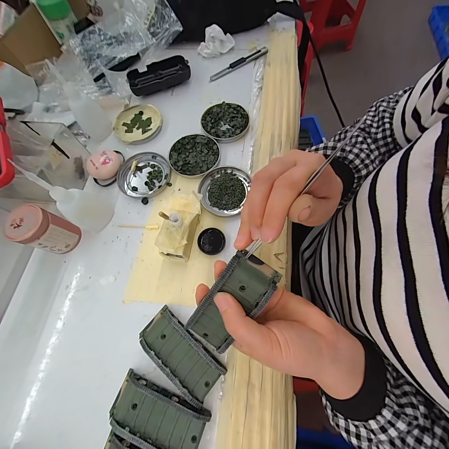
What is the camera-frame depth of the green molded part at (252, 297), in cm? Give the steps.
Opposite edges: (262, 261), (205, 341)
Real size parallel to the image plane ≈ 8.6 cm
Size in the image = √((262 - 205)² + (341 - 261)²) = 98 px
Focal length ≈ 210 px
Distance from the camera = focal length × real size / size in the image = 210 × 8.6 / 98 = 18.4 cm
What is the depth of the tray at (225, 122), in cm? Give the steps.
Opposite edges: (200, 122), (249, 122)
Real size parallel to the image plane ≈ 8.1 cm
Size in the image = 249 - 200 = 49 px
Distance from the camera = focal length × real size / size in the image = 210 × 8.1 / 49 = 34.7 cm
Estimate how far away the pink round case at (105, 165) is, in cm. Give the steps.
Opposite edges: (86, 162), (123, 162)
Real size parallel to the image plane ≈ 5.6 cm
Size in the image = 123 - 86 = 37 px
Distance from the camera = focal length × real size / size in the image = 210 × 5.6 / 37 = 31.8 cm
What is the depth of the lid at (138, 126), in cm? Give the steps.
Opposite edges: (113, 125), (162, 125)
Real size parallel to the image plane ≈ 8.3 cm
Size in the image = 162 - 113 = 49 px
Distance from the camera = focal length × real size / size in the image = 210 × 8.3 / 49 = 35.6 cm
